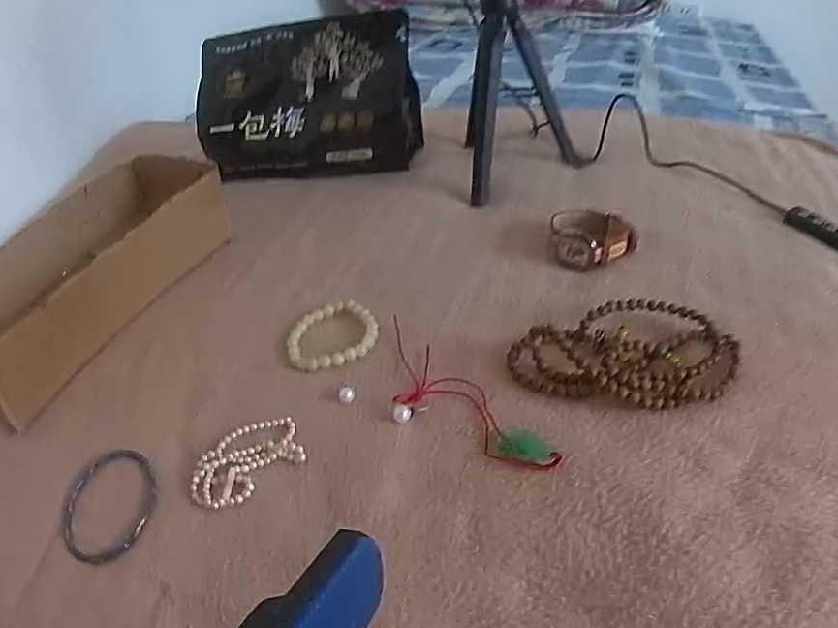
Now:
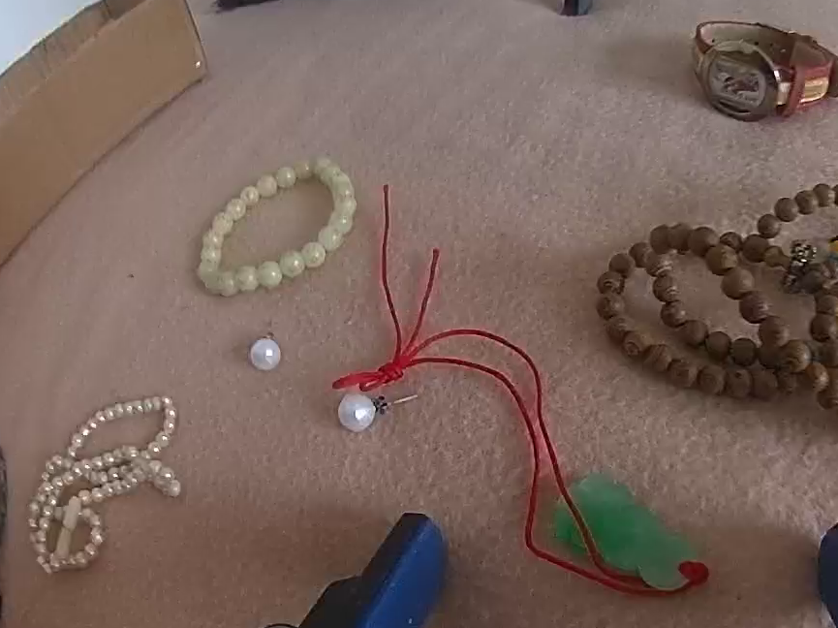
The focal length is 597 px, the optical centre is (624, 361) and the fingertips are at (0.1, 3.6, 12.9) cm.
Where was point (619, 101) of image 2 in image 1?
[510, 266]
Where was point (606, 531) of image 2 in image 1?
[519, 446]
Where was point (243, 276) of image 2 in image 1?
[321, 361]
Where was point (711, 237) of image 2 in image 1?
[556, 331]
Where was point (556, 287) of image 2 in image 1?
[488, 358]
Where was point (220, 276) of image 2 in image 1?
[306, 361]
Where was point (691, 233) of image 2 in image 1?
[546, 328]
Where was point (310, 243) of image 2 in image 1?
[358, 344]
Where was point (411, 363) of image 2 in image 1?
[424, 393]
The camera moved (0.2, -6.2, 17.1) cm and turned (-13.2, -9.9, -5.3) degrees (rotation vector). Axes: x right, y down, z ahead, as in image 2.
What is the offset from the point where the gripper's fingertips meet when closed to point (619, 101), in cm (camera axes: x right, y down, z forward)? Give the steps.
In image 1: (510, 266)
Lens distortion: too large to triangulate
Depth ≈ 20.8 cm
Right of the camera ≈ -0.2 cm
Down from the camera ≈ -9.7 cm
From the fingertips = (right, down, depth) - fingertips = (-0.2, -9.7, 20.8) - (0.1, 3.6, 12.9) = (-0.3, -13.3, 7.9) cm
Between the fingers? no
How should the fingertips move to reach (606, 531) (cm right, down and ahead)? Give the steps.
In image 1: (519, 446)
Lens distortion: small
Without the rotation = (519, 446) rotated by (13.2, 9.9, 5.3) degrees = (623, 302)
Disparity in y = 302 - 531 = -229 px
Pixels from centre = 302 - 361 = -59 px
Depth = (focal length × move down - pixels from centre × move ahead) / disparity = (597 × (-6.2) - (-59) × 17.1) / (-229) = (-3701.4 - (-1008.9)) / (-229) = -2692.5 / (-229) = 11.8 cm
Right of the camera = (x - centre x) × depth / focal length = (606 - 624) × 11.8 / 597 = -0.4 cm
Down from the camera = (y - centre y) × depth / focal length = (531 - 361) × 11.8 / 597 = 3.4 cm
From the fingertips = (right, down, depth) - fingertips = (-0.4, 3.4, 11.8) - (0.1, 3.6, 12.9) = (-0.5, -0.2, -1.1) cm
Between the fingers? yes
